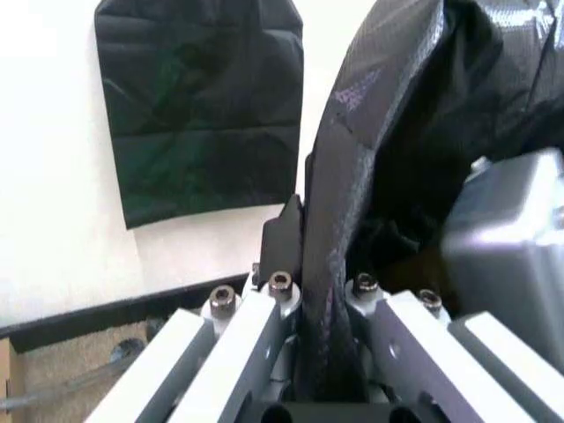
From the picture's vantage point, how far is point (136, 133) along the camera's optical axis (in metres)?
0.426

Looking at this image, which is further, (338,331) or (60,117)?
(60,117)

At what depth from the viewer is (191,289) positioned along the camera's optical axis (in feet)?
2.065

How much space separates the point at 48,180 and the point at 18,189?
39 mm

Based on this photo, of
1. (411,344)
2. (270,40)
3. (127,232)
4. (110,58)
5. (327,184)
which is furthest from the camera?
(127,232)

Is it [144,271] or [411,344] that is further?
[144,271]

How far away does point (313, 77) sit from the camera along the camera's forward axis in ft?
1.735

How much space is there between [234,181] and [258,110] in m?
0.103

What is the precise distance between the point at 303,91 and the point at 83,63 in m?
0.335

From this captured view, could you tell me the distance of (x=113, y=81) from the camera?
39.2cm

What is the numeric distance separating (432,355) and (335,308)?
28 mm

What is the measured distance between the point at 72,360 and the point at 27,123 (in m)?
0.336

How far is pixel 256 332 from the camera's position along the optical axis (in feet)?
0.241

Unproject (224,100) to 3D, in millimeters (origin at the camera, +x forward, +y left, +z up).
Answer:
(458, 92, 136)

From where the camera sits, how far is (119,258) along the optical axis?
536mm

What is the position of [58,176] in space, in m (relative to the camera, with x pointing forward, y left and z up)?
(0.437, 0.346, 0.043)

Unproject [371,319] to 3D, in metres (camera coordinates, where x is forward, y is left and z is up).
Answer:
(0.085, -0.027, -0.024)

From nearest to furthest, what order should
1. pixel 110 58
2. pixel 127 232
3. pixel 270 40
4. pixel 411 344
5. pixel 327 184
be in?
pixel 411 344
pixel 327 184
pixel 110 58
pixel 270 40
pixel 127 232

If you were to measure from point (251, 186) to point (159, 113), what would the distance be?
182 mm

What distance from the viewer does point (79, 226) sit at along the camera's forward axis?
0.482 m

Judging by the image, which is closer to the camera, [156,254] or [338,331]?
[338,331]

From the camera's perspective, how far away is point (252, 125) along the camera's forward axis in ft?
1.613

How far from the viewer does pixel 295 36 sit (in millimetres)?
469
